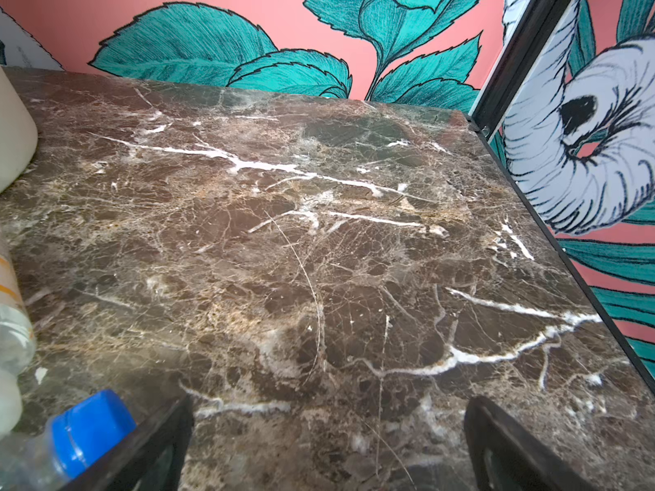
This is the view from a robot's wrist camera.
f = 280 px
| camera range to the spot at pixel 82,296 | 6.6 inches |
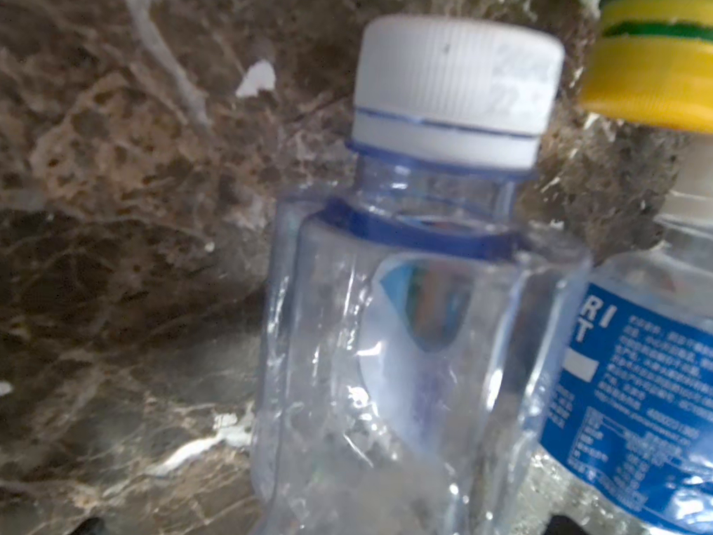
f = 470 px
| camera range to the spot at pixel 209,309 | 4.1 inches |
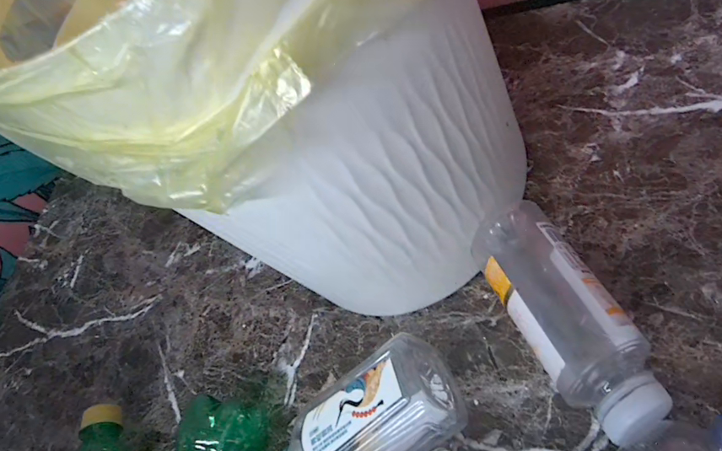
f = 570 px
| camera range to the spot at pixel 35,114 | 9.5 inches |
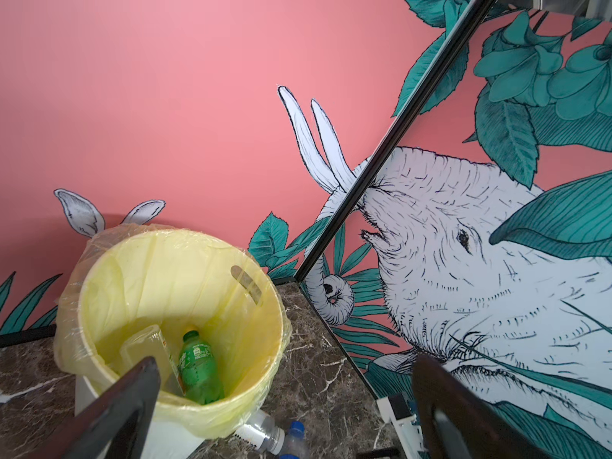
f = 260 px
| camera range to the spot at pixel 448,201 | 28.4 inches |
